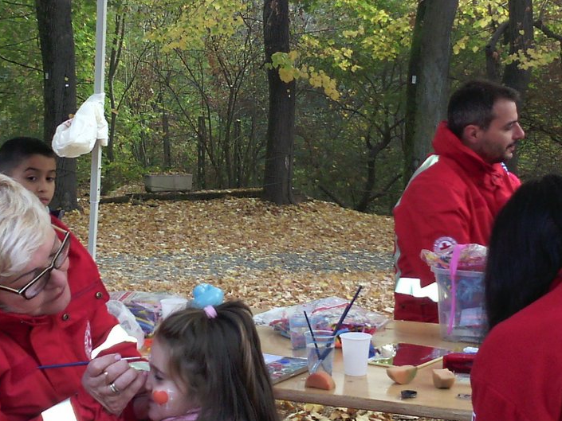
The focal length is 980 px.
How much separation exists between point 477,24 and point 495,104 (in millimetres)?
14089

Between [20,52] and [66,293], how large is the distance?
18.2m

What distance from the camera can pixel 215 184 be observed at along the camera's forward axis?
21.3m

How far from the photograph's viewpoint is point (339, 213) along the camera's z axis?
1596 centimetres

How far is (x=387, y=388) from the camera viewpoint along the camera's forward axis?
2883 millimetres

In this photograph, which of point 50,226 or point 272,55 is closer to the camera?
point 50,226

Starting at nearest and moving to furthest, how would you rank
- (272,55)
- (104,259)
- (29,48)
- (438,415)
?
(438,415) < (104,259) < (272,55) < (29,48)

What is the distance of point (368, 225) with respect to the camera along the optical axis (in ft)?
49.9

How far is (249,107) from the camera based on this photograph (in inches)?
830

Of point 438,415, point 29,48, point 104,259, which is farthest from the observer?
point 29,48

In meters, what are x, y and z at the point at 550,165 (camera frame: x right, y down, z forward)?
(5.14, -0.88, 18.92)

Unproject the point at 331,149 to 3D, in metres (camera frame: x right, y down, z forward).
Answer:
(1.05, -1.30, 20.63)

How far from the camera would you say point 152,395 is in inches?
89.3

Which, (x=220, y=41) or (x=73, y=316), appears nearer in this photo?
(x=73, y=316)

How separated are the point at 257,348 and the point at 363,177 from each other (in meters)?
18.4

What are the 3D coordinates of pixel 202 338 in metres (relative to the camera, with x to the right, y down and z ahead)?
(-0.18, 0.29, 2.24)

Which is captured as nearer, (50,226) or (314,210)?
(50,226)

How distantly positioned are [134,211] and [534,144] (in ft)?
25.7

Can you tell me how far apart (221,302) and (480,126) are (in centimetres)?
161

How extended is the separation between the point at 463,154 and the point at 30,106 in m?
18.0

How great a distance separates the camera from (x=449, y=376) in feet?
9.43

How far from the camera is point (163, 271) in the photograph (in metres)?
11.6

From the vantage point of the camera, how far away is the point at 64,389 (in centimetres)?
245
